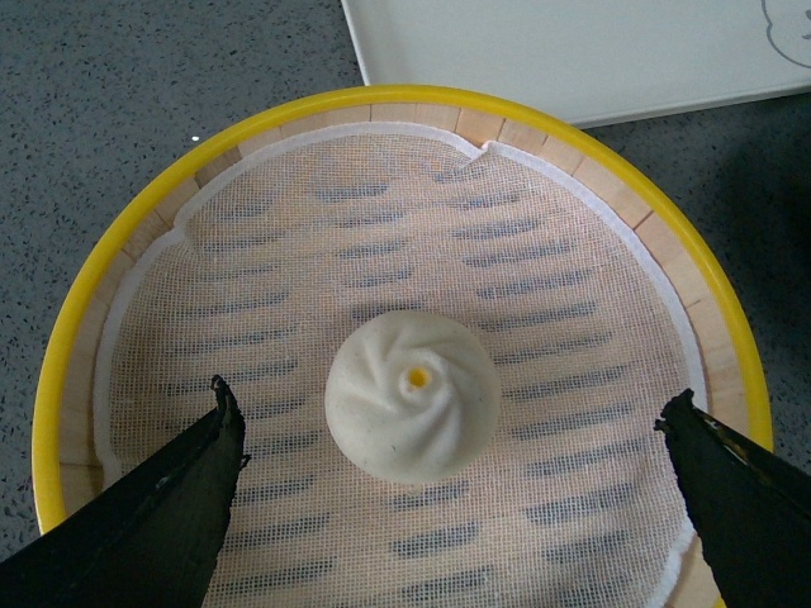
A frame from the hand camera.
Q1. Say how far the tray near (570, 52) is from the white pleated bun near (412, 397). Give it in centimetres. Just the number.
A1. 23.9

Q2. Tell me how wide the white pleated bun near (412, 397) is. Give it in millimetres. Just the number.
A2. 54

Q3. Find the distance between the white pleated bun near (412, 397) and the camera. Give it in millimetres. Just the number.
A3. 144

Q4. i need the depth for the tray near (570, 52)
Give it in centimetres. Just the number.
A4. 28.4

